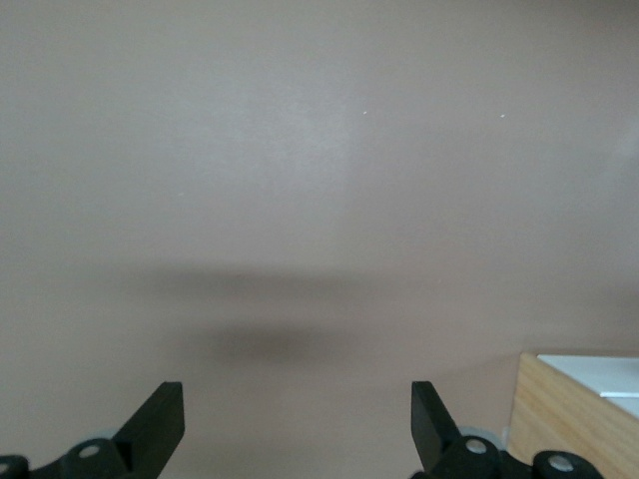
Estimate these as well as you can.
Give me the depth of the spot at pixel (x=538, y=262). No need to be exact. 487 millimeters
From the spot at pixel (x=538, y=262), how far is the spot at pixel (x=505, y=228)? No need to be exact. 65 millimeters
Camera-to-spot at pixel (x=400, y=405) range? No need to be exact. 484 millimeters
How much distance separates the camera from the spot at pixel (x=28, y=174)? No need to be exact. 401 millimeters
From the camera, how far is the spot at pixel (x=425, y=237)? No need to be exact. 465 millimeters
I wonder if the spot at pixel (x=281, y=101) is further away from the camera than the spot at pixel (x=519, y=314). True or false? false
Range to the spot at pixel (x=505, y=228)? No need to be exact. 477 millimeters
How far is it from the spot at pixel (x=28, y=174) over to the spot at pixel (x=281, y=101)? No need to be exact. 276 millimeters
